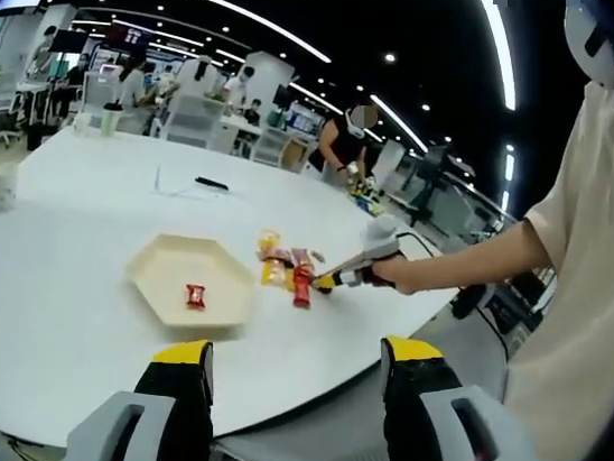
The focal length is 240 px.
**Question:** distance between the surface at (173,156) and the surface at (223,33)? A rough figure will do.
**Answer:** Approximately 544 centimetres.

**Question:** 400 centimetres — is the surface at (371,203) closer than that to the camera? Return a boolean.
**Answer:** True

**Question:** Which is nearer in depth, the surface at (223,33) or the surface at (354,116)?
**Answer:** The surface at (354,116).

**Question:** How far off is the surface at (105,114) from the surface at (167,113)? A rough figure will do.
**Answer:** Approximately 128 centimetres.

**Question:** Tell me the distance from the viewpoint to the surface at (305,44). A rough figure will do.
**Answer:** Approximately 333 centimetres.

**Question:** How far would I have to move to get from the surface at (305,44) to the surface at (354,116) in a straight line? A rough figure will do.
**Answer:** Approximately 299 centimetres.

